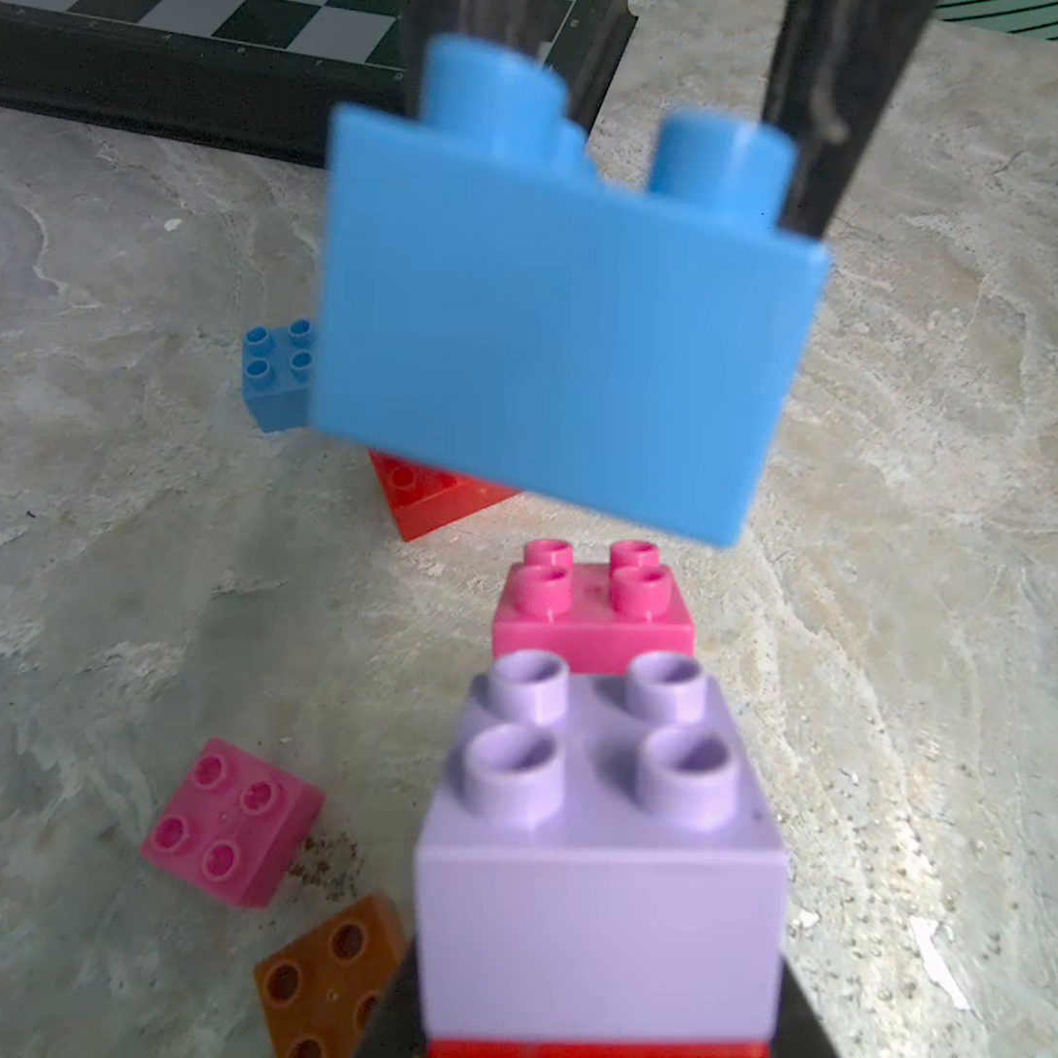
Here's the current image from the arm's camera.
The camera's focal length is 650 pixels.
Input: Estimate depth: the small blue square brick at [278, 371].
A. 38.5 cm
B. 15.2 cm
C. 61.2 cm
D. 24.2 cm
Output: D
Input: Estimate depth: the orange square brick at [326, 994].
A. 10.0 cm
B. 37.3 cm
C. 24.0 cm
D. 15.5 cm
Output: D
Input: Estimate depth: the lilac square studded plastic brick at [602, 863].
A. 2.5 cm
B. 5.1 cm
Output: B
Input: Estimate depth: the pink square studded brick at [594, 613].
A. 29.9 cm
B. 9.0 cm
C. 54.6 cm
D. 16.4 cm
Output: B
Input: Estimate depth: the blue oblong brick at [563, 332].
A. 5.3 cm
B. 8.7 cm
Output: A
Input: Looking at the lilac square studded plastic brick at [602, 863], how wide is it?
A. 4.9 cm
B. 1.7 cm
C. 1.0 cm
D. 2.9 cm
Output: D
